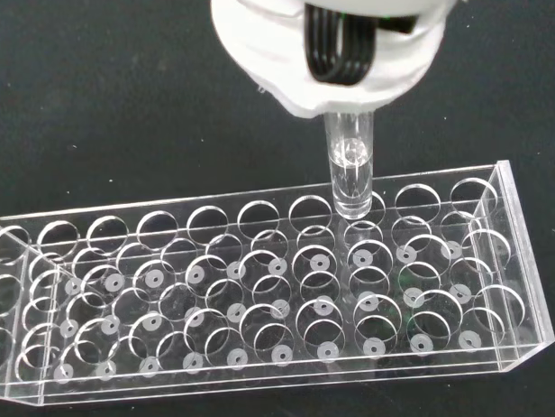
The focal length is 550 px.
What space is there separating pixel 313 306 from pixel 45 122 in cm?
22.3

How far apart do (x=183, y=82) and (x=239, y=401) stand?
8.34 inches

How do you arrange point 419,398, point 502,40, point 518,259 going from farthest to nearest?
1. point 502,40
2. point 419,398
3. point 518,259

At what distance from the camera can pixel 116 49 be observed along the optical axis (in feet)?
1.302

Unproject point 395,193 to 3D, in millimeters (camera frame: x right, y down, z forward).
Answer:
(59, -7, 274)

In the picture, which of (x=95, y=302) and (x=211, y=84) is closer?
(x=95, y=302)

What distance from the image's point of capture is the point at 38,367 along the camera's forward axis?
299 mm

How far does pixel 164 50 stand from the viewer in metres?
0.391

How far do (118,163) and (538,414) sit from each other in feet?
0.907

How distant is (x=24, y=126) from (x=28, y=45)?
7.2cm

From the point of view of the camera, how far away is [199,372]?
0.958 ft

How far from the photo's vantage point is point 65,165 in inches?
14.15

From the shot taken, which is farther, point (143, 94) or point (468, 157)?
point (143, 94)

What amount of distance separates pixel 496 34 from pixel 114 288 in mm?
290

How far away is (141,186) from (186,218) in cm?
8.0

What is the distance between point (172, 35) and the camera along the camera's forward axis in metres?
0.396

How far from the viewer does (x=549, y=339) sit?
214mm

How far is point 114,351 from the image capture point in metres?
0.302

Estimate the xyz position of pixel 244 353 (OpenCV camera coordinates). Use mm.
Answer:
(-17, 77, 293)

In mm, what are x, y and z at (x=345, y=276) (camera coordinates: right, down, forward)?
(37, 38, 302)

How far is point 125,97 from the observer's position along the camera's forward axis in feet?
1.238

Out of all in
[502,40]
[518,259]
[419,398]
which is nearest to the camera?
[518,259]

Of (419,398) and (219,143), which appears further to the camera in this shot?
(219,143)
